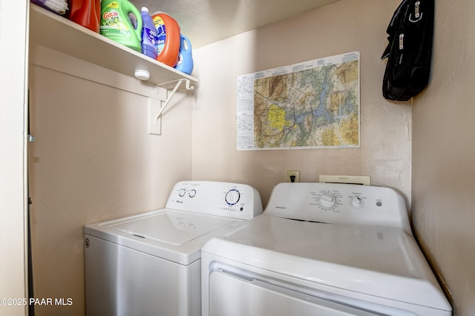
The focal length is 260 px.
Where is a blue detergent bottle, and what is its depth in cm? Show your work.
Position in the image: (148, 35)
Endpoints: (145, 7), (151, 57)
Span in pixels = sqrt((151 - 145)**2 + (57 - 7)**2) = 50 px
True span ~ 25.8 cm
Distance from the camera = focal length * true span / span in pixels = 260 * 25.8 / 50 = 134.2 cm
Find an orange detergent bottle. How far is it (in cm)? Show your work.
Position in the image: (167, 38)
Endpoints: (162, 12), (171, 66)
Span in pixels = sqrt((171 - 162)**2 + (66 - 12)**2) = 55 px
True span ~ 29.3 cm
Distance from the camera = focal length * true span / span in pixels = 260 * 29.3 / 55 = 138.5 cm
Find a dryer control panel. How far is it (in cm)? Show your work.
Position in the image: (339, 205)
Endpoints: (271, 199), (406, 211)
Span in pixels = sqrt((406 - 271)**2 + (211 - 199)**2) = 136 px
True span ~ 64.2 cm
Distance from the camera = focal length * true span / span in pixels = 260 * 64.2 / 136 = 122.7 cm
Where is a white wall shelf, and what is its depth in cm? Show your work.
Position in the image: (98, 49)
Endpoints: (30, 21), (191, 86)
Span in pixels = sqrt((191 - 30)**2 + (86 - 21)**2) = 174 px
True span ~ 76.6 cm
Distance from the camera = focal length * true span / span in pixels = 260 * 76.6 / 174 = 114.5 cm
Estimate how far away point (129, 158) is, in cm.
147.2
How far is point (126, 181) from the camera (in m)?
1.46
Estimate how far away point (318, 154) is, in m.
1.45
